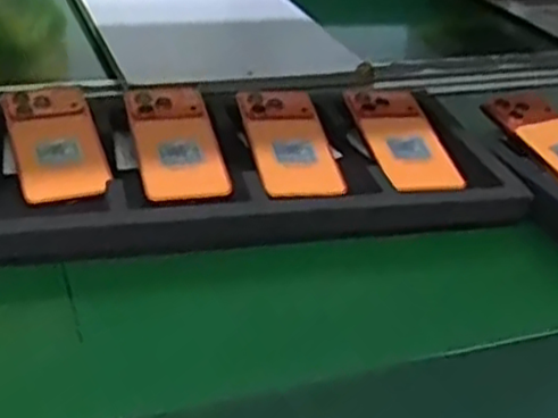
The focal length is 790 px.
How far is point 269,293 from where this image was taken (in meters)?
0.658

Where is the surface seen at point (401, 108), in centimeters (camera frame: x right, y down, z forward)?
(12.0, -9.8, 77.4)

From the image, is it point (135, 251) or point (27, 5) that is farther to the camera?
point (27, 5)

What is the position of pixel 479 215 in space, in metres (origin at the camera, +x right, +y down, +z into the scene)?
(0.161, 0.005, 0.640)

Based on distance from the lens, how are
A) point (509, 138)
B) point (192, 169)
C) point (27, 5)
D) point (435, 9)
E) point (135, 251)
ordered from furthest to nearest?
point (27, 5), point (435, 9), point (509, 138), point (192, 169), point (135, 251)

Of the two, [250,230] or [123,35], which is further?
[123,35]

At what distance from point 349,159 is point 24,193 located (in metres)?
0.291

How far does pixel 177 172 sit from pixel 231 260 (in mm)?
91

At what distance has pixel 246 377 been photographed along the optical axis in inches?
25.72

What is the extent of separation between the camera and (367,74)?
877 millimetres

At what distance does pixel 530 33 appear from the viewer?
1.079 meters

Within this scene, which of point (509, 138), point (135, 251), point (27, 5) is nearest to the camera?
point (135, 251)

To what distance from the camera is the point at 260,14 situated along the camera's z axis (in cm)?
102.8

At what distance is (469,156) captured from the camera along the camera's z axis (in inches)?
28.51

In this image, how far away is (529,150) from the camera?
732 millimetres

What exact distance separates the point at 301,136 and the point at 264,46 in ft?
0.947

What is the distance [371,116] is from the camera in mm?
761

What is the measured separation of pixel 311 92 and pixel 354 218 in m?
0.185

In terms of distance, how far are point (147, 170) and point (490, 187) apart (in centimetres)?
29.2

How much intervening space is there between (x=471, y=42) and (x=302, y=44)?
32.8cm

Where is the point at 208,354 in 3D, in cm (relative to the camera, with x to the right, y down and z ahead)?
(-5.8, 12.0, 64.3)

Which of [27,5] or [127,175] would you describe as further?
[27,5]

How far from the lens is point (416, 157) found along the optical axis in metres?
0.722
